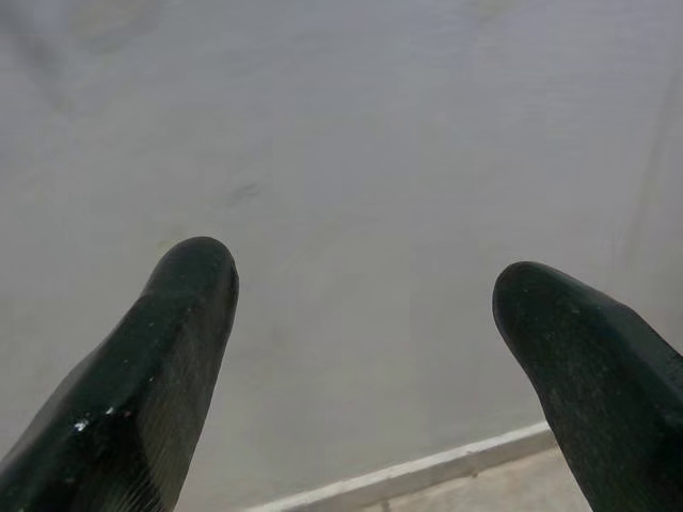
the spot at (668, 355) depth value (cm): 6.5
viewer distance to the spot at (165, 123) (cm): 35.9
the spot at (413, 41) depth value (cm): 37.2
